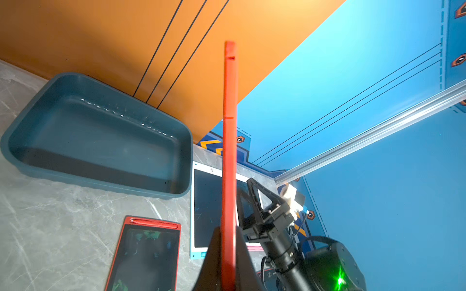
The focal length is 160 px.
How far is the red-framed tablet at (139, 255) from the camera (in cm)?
35.8
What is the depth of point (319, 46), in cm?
43.8
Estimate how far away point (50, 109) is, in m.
0.363
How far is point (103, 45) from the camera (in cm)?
38.3
